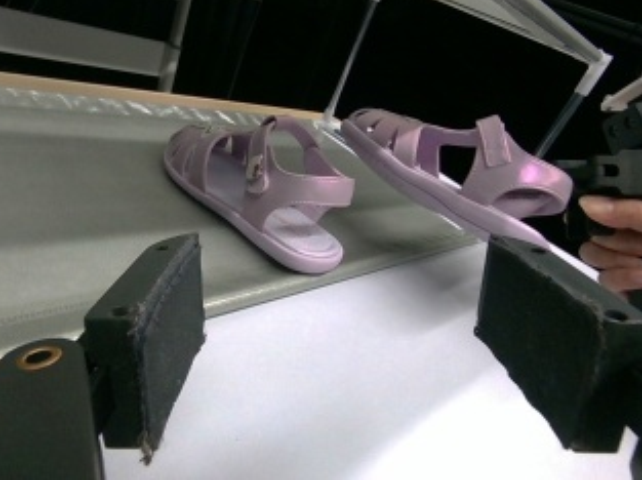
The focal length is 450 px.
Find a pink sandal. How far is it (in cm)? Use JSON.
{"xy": [271, 200], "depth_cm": 26.9}
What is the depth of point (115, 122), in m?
0.376
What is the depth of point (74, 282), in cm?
21.4
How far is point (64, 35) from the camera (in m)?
1.618
